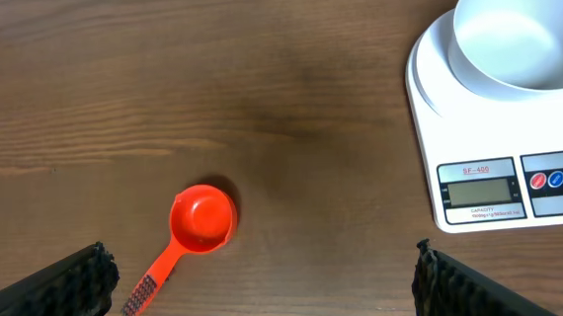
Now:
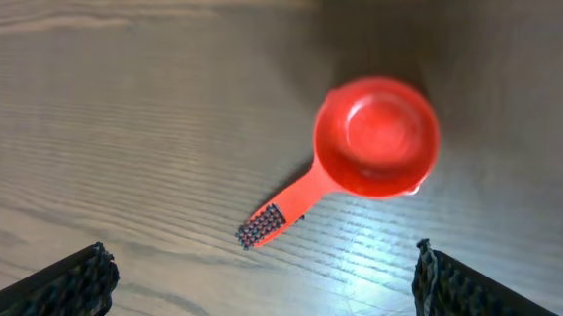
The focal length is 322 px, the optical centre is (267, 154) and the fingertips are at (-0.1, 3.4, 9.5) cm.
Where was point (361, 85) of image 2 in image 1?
[193, 190]
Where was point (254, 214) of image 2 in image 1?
[135, 288]
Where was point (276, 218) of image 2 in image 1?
[150, 285]
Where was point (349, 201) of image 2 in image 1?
[198, 266]
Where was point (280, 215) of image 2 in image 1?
[152, 282]
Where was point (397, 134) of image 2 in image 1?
[217, 218]
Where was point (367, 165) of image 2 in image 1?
[203, 236]
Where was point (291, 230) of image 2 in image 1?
[161, 296]
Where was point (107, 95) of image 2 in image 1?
[20, 221]
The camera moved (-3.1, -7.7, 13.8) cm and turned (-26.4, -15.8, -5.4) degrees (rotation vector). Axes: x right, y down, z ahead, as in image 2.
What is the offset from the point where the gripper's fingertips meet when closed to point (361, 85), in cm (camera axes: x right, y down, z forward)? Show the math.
Same point in image 1: (193, 190)
Lens distortion: small
With the camera's turn undone = (193, 190) rotated by (26.4, 15.8, 5.4) degrees = (287, 34)
Shift in x = 287 - 361 = -74 px
Pixels from centre = 287 - 267 = 20 px
Depth = (focal length × move right - pixels from centre × move ahead) / shift = (322 × (-3.1) - 20 × 13.8) / (-74) = (-998.2 - 276) / (-74) = -1274.2 / (-74) = 17.2 cm
Right of the camera = (x - centre x) × depth / focal length = (361 - 267) × 17.2 / 322 = 5.0 cm
Down from the camera = (y - centre y) × depth / focal length = (85 - 154) × 17.2 / 322 = -3.7 cm
Offset = (right, down, depth) - fingertips = (5.0, -3.7, 17.2) - (-0.1, 3.4, 9.5) = (5.1, -7.1, 7.7) cm
Between the fingers? no
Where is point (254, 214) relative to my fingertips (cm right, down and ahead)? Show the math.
Same point in image 1: (135, 288)
Lens distortion: small
With the camera's turn undone = (135, 288) rotated by (26.4, 15.8, 5.4) degrees = (233, 121)
Shift in y = 121 - 214 = -93 px
Pixels from centre = 121 - 154 = -33 px
Depth = (focal length × move down - pixels from centre × move ahead) / shift = (322 × (-7.7) - (-33) × 13.8) / (-93) = (-2479.4 - (-455.4)) / (-93) = -2024 / (-93) = 21.8 cm
Right of the camera = (x - centre x) × depth / focal length = (254 - 267) × 21.8 / 322 = -0.9 cm
Down from the camera = (y - centre y) × depth / focal length = (214 - 154) × 21.8 / 322 = 4.1 cm
Offset = (right, down, depth) - fingertips = (-0.9, 4.1, 21.8) - (-0.1, 3.4, 9.5) = (-0.8, 0.7, 12.3) cm
Between the fingers? no
